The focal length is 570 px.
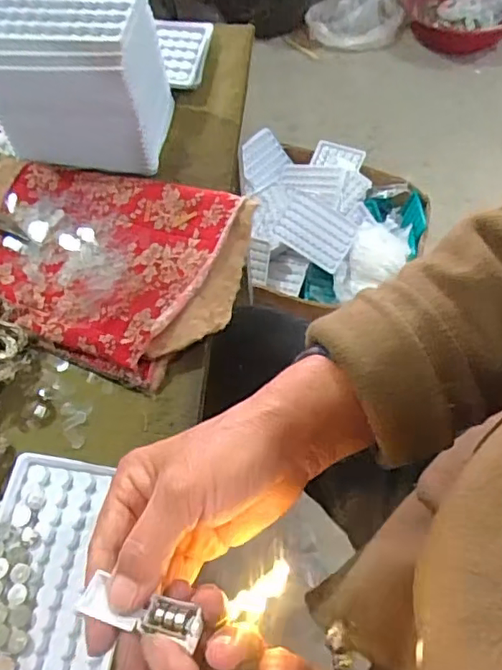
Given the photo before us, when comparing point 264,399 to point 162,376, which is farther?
point 162,376

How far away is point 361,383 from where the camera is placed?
290mm

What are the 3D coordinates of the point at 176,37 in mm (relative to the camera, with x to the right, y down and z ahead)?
(-74, -292, 567)

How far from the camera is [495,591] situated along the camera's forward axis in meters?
0.223

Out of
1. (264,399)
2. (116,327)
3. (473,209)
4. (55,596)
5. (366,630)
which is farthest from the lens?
(473,209)

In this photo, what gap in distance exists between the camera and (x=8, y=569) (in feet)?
1.089

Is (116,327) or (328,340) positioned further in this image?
(116,327)

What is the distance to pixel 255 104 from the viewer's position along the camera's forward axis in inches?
62.79

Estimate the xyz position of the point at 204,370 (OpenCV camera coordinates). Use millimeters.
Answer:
(-33, 26, 407)

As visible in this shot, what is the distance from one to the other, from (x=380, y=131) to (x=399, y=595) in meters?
1.410

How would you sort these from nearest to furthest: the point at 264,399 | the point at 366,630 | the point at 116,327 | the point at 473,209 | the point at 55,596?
the point at 264,399 < the point at 55,596 < the point at 366,630 < the point at 116,327 < the point at 473,209

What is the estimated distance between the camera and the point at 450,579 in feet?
0.787

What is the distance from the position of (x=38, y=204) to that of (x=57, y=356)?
0.453 ft

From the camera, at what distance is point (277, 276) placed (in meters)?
0.977

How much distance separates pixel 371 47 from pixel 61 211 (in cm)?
149.4

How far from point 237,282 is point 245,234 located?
1.69 inches

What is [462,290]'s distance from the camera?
1.007ft

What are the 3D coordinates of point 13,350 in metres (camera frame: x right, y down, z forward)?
(-0.169, 0.011, 0.403)

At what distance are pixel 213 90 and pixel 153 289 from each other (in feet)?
0.779

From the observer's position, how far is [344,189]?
1015 mm

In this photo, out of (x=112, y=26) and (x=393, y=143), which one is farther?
(x=393, y=143)

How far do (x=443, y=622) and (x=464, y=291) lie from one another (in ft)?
0.533

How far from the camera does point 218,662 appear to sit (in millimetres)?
232
